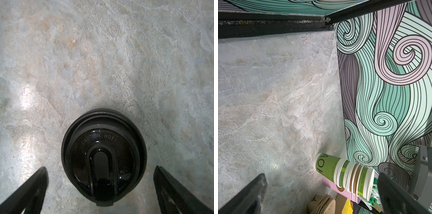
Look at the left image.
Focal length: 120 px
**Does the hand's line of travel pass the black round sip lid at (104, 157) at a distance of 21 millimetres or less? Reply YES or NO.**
YES

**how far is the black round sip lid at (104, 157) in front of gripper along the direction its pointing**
That'd be 22 millimetres.

